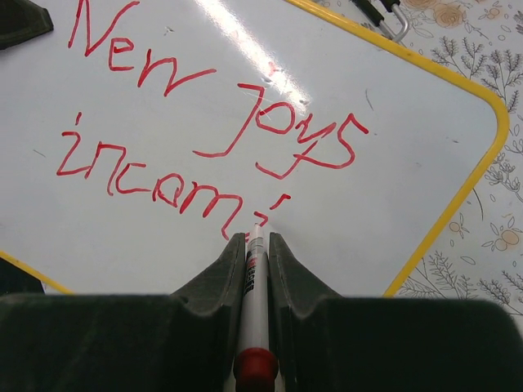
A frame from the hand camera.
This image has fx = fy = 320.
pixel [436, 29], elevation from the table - 0.000 m.
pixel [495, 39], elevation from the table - 0.000 m.
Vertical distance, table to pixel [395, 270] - 0.084 m.
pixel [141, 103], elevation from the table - 0.134 m.
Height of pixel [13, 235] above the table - 0.089 m.
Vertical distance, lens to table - 0.302 m.
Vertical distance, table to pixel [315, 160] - 0.113 m.
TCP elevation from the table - 0.157 m.
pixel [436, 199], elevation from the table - 0.102 m.
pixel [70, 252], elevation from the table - 0.085 m.
